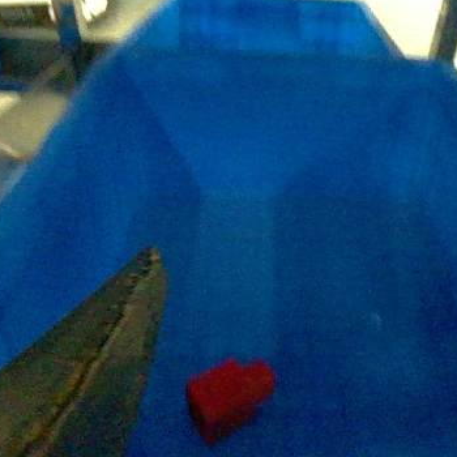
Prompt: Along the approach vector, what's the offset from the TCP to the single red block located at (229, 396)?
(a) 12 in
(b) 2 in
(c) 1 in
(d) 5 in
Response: d

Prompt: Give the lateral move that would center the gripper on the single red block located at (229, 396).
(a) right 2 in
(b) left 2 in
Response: b

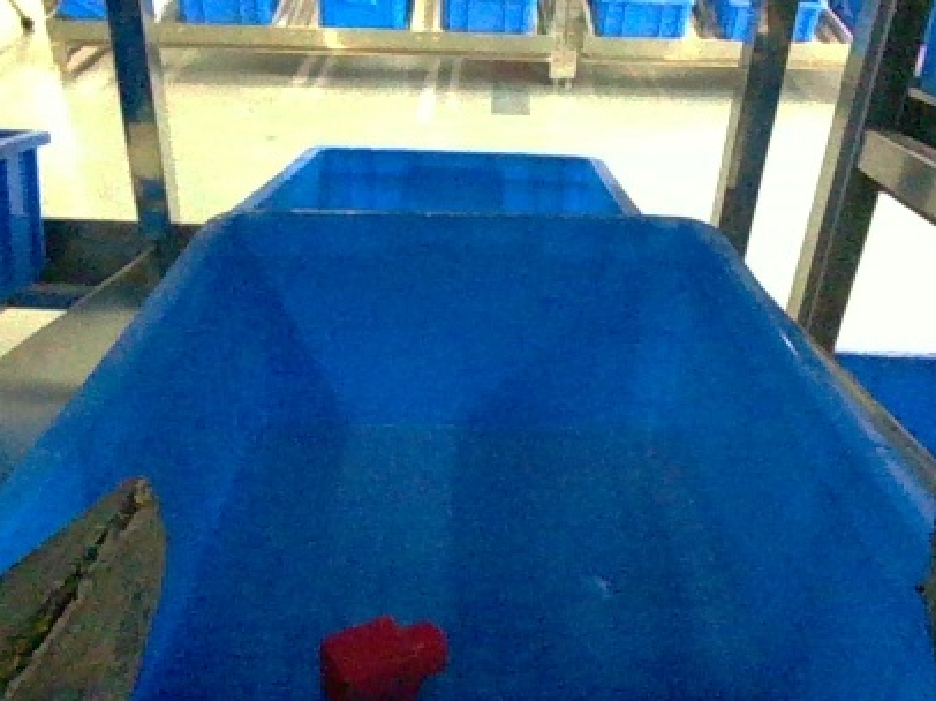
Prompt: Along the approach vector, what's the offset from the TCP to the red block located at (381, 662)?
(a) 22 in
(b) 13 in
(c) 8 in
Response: c

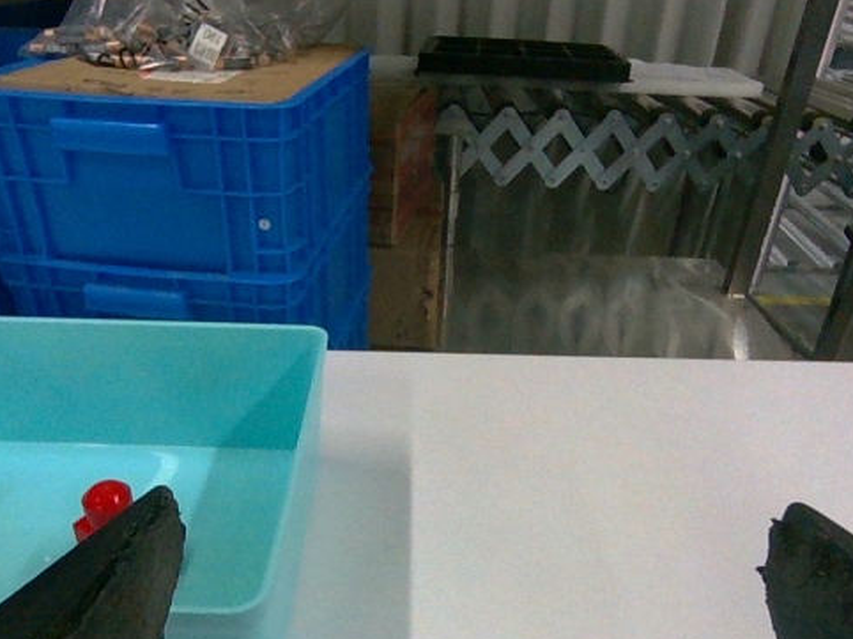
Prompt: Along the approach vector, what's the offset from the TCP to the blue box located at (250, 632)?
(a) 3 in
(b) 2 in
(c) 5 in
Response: c

